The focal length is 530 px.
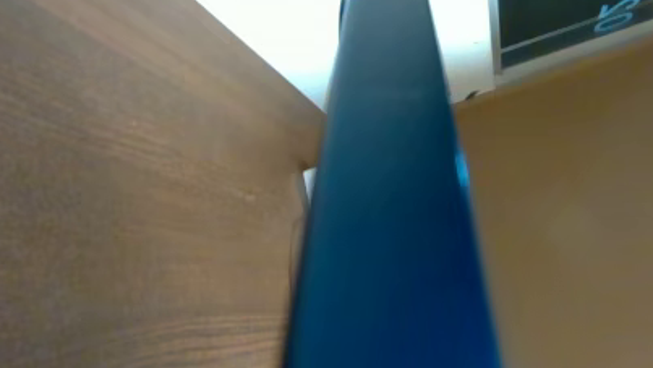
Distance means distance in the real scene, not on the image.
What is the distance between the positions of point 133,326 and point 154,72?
24.2 centimetres

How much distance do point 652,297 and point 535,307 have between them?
0.232 metres

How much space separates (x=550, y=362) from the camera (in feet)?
3.457

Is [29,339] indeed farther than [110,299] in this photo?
No

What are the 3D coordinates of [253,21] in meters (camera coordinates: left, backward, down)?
(0.099, -0.727, -0.224)

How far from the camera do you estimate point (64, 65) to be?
15.96 inches

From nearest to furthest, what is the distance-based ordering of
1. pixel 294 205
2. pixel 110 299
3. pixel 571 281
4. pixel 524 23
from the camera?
pixel 110 299 → pixel 294 205 → pixel 524 23 → pixel 571 281

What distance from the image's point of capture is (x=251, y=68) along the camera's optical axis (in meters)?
0.763

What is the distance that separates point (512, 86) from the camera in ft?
3.923

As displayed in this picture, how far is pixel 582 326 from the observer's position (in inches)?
41.03

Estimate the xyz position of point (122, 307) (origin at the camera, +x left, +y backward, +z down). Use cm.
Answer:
(13.9, -39.1, 8.4)

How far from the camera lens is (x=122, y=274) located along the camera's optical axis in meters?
0.400

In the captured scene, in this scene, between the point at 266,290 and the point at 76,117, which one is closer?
the point at 76,117

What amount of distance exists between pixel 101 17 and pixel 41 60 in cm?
9.8

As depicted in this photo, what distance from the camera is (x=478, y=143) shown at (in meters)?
1.196

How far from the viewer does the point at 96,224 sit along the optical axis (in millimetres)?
390

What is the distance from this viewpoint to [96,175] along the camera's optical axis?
1.323ft

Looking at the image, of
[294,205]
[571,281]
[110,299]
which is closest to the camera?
[110,299]

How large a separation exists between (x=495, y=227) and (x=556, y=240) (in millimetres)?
133

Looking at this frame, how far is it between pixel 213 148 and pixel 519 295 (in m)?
0.791

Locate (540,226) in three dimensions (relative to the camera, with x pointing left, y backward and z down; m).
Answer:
(-0.467, -1.108, 0.093)

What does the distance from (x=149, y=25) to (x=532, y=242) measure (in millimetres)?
892

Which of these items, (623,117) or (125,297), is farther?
(623,117)
